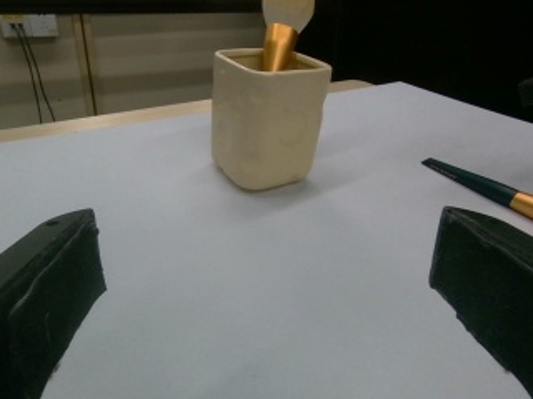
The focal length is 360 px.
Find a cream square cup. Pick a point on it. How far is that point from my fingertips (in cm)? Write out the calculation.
Where the fingertips would meet: pixel (261, 223), depth ≈ 11.4 cm
Cream square cup: pixel (267, 103), depth ≈ 27.7 cm
Ahead = object depth − fingertip depth = 27.7 − 11.4 = 16.3 cm
Right of the fingertips ≈ 1.9 cm
Down from the fingertips ≈ -8.1 cm
Distance = √(ahead² + right² + down²) = √(16.3² + 1.9² + (-8.1)²) = 18.3 cm
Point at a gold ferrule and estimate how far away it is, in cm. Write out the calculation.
Location: (282, 35)
Edge pixels: (263, 45), (291, 49)
Size in pixels = √((291 − 263)² + (49 − 45)²) = 28 px
True size ≈ 2.5 cm
Depth = focal length × true size / size in pixels = 360 × 2.5 / 28 = 32.1 cm
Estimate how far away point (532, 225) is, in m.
0.312
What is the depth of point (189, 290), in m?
0.229
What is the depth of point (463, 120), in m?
0.532
